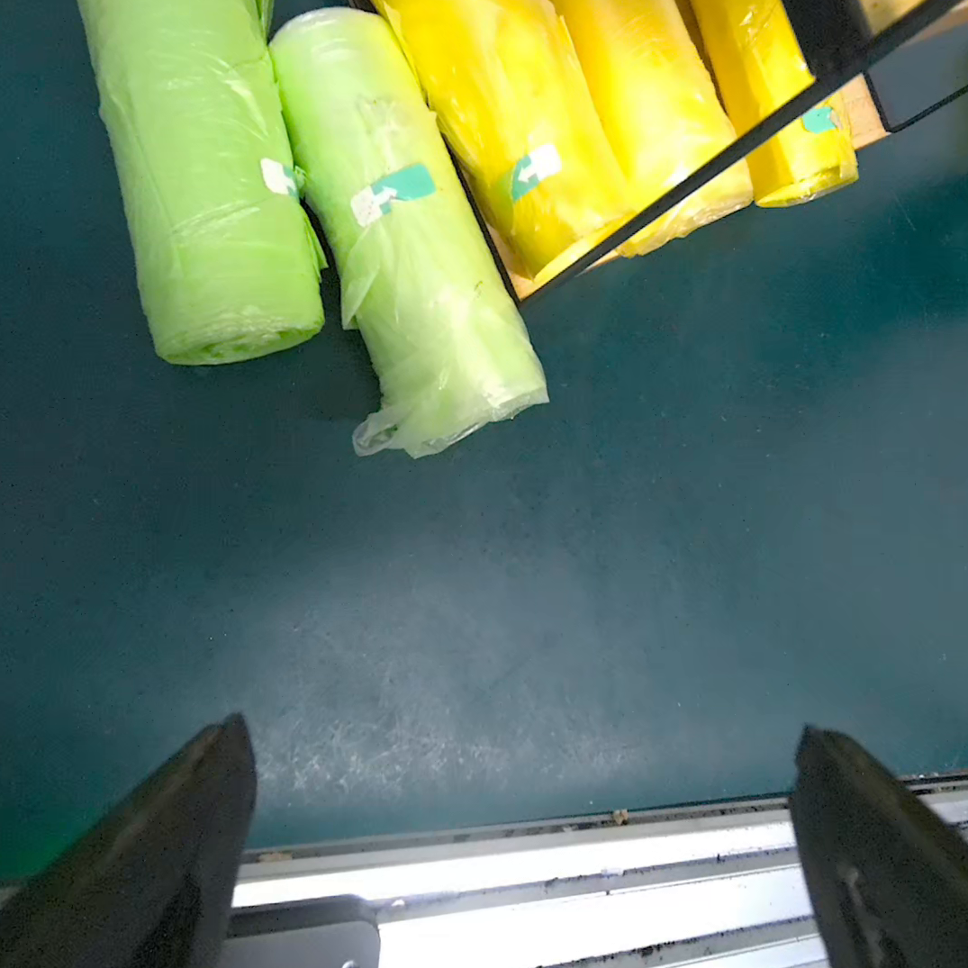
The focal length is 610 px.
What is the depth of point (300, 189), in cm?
20.9
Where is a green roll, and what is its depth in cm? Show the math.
Location: (429, 307)
Edge pixels: (365, 13), (455, 440)
Span in the image = √((455 − 365)² + (440 − 13)²) = 436 px
True span ≈ 14.0 cm
Depth = focal length × true span ÷ span in the image = 610 × 14.0 ÷ 436 = 19.6 cm
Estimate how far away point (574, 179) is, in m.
0.209
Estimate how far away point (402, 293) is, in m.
0.199
